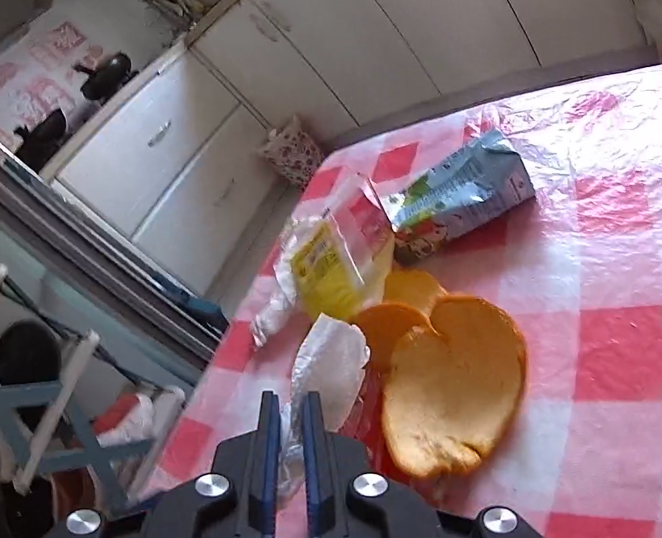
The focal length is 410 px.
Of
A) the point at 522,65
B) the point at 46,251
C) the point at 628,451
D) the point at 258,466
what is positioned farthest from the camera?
the point at 522,65

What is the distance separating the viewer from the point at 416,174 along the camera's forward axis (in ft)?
1.311

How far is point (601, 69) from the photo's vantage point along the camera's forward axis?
0.930 meters

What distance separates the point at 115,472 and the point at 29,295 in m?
0.302

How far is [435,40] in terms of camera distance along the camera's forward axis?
1.129 meters

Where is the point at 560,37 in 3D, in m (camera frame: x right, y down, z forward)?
(0.676, -0.677, 0.924)

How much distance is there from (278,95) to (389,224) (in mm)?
1442

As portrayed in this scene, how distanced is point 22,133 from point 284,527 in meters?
1.557

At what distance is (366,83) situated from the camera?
1.367 m

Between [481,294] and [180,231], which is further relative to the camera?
[180,231]

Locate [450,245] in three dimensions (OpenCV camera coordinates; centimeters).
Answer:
(9.2, -1.9, 31.0)

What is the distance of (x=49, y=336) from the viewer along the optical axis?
18.61 inches

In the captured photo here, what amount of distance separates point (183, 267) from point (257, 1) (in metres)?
0.985

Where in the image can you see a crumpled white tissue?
(332, 359)

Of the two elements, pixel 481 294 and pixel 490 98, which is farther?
pixel 490 98

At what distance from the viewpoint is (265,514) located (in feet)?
0.228

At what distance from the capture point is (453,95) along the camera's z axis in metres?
1.269

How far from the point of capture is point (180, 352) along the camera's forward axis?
0.723 m
